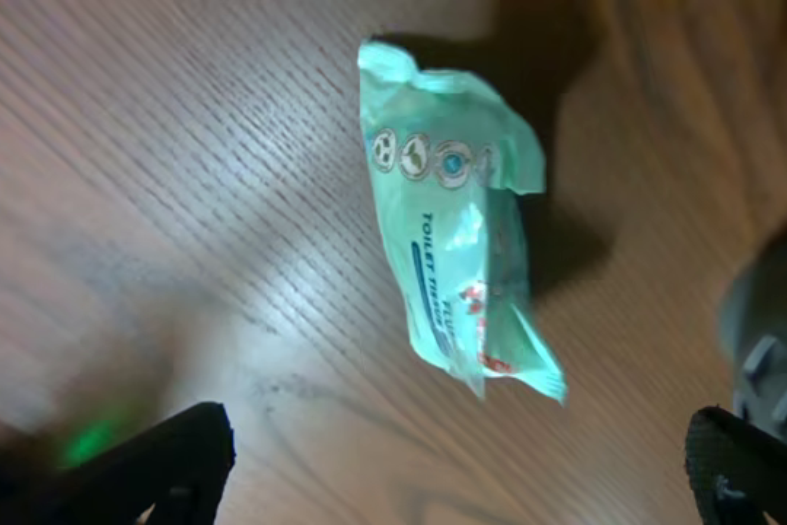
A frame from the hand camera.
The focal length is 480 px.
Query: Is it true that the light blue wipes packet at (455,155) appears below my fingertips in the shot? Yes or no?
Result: No.
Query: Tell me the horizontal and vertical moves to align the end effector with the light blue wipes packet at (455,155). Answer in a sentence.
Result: Aiming the tool tip at the light blue wipes packet at (455,155) without moving forward requires 0.0 cm right and 4.1 cm up.
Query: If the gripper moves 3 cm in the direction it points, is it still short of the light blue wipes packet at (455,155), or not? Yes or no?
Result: yes
